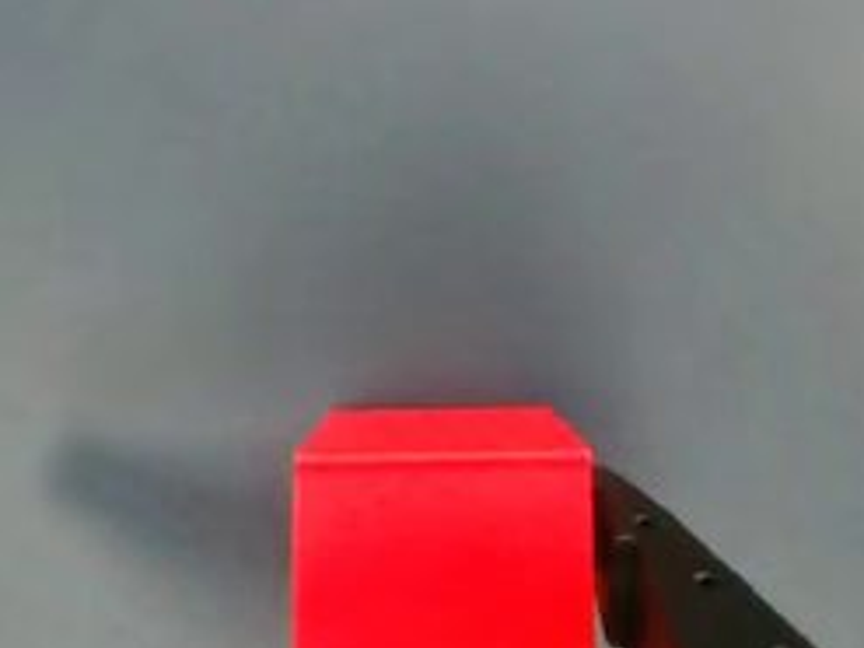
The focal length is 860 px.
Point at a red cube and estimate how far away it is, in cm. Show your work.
Pixel: (445, 520)
Edges: (295, 590), (592, 583)
Size in the image = √((592 - 295)² + (590 - 583)²) = 297 px
Real size ≈ 3.6 cm
Depth = focal length × real size / size in the image = 860 × 3.6 / 297 = 10.4 cm
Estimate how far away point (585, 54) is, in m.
0.140
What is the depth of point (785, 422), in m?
0.142
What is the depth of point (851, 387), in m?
0.142
